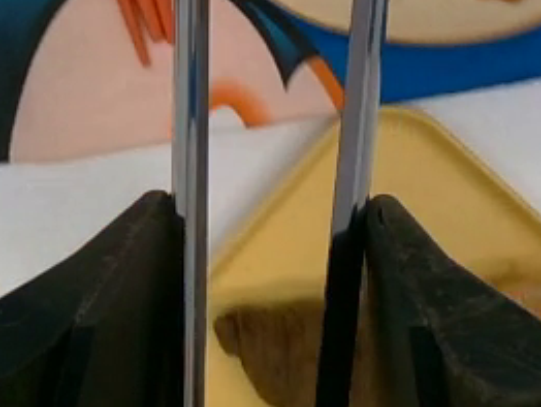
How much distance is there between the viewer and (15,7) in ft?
1.018

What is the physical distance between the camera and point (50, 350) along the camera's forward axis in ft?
0.266

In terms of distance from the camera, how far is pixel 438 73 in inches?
12.75

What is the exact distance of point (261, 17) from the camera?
0.317 m

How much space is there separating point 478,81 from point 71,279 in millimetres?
255

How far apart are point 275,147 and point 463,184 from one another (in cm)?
8.1

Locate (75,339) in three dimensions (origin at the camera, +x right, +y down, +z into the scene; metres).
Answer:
(-0.020, 0.014, 0.087)

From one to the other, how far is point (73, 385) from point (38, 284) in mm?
23

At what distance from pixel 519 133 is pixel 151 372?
0.252 metres

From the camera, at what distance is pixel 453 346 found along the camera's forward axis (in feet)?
0.265

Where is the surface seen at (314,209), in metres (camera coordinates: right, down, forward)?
(0.019, 0.002, 0.337)

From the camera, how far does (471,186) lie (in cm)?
33.9

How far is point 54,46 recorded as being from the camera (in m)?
0.314

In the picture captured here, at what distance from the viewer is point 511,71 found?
32.5 cm

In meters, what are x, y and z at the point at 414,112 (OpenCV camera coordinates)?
(0.058, -0.037, 0.324)

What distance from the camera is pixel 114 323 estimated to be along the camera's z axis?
101mm

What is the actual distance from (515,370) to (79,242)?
281mm
